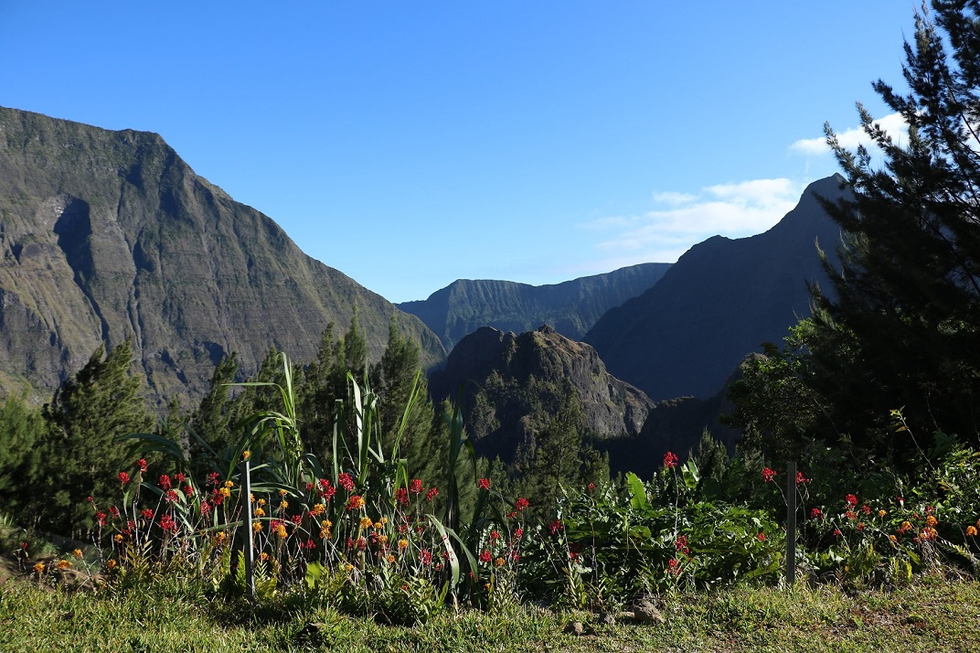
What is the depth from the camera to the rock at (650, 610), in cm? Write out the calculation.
Edges: (634, 618), (664, 618)
Physical span across the line of sight ~ 15.1 cm
Apparent span = 664 - 634 = 30 px
Focal length ~ 650 px
Distance from the camera = focal length * physical span / apparent span = 650 * 15.1 / 30 = 327.2 cm
